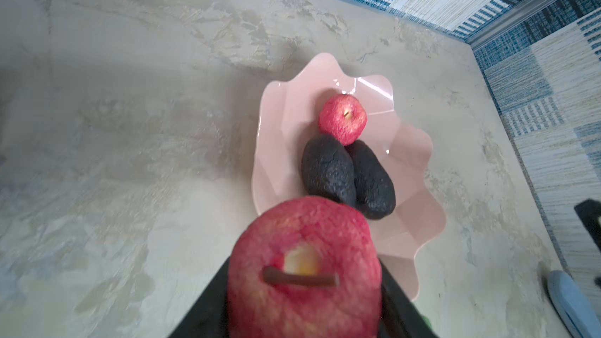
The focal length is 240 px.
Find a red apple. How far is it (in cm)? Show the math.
Location: (309, 237)
Endpoints: (228, 274), (381, 274)
Apparent size = 381 - 228 = 153 px
True size: about 4.7 cm
Depth = focal length * true size / apparent size = 240 * 4.7 / 153 = 7.4 cm
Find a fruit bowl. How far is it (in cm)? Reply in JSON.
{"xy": [293, 100], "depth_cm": 27.3}
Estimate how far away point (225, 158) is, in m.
0.255
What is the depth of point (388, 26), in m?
0.500
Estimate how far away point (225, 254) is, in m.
0.227
